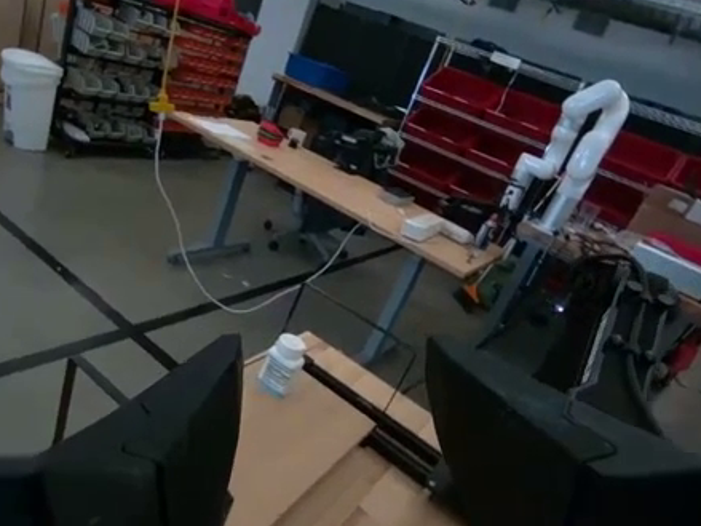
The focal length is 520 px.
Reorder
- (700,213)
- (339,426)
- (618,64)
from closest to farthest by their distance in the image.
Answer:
(339,426), (700,213), (618,64)

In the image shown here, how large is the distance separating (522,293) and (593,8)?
11.732ft

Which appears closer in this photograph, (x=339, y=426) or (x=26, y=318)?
(x=339, y=426)

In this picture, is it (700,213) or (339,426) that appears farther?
(700,213)

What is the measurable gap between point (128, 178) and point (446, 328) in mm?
2618

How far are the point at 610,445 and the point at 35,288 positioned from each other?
2563 mm

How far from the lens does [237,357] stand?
9.5 centimetres

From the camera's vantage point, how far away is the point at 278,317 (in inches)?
113.28

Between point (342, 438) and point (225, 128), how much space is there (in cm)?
251.5

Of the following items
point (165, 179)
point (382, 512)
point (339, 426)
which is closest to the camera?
point (382, 512)

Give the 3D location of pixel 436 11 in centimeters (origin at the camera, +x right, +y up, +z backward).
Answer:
(83.4, 247.5, -524.4)

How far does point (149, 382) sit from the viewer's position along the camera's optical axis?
196.0 centimetres

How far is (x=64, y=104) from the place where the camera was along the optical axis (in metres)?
3.780

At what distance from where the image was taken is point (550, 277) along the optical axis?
8.245 feet

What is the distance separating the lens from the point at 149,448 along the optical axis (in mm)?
58

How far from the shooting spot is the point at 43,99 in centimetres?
347.8

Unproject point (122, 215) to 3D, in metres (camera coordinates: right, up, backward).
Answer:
(-1.492, 0.314, -3.234)

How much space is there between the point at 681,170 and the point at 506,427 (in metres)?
5.095

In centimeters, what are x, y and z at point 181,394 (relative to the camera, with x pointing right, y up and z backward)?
(-2.5, -1.9, -7.4)

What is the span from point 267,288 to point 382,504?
249.2cm

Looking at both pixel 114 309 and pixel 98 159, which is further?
pixel 98 159

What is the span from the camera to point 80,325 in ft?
6.830

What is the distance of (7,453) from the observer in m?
1.418
